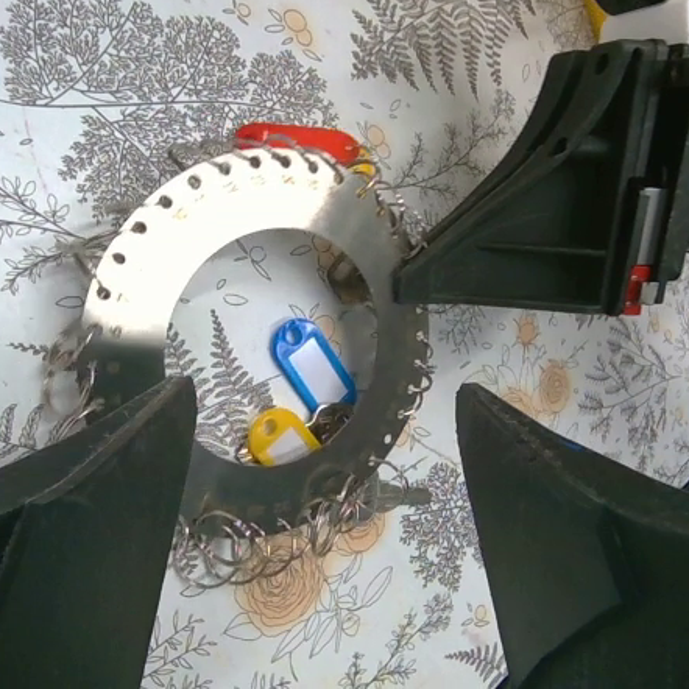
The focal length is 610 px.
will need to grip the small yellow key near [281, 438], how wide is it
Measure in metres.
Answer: 0.023 metres or so.
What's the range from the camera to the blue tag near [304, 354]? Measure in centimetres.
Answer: The camera is 24.8 centimetres from the blue tag near [304, 354].
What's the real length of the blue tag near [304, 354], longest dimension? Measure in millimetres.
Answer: 39 millimetres, roughly.
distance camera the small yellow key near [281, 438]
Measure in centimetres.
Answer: Roughly 23.2 centimetres from the viewpoint.
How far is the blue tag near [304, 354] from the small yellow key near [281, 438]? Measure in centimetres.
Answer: My estimate is 3.6 centimetres.
